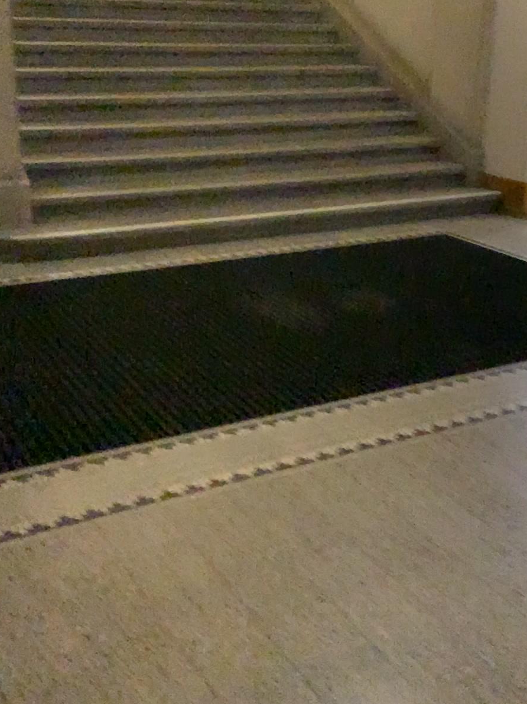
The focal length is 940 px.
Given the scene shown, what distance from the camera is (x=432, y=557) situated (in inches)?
102

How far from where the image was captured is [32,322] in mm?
4233

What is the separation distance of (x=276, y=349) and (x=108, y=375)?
0.74 m

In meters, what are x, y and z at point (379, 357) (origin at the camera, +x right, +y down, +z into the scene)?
(0.48, 0.02, 3.94)

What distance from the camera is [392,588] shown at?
96.3 inches

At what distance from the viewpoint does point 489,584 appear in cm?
247

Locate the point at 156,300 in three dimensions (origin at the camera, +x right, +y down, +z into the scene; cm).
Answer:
(-52, -25, 461)

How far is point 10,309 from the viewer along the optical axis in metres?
4.40

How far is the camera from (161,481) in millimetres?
2936

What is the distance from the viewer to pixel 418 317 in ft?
14.4

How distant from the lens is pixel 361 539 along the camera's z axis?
266cm

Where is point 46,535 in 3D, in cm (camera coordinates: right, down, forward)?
(-60, 50, 265)

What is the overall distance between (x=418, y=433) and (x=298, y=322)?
118 centimetres

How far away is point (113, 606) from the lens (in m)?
2.36
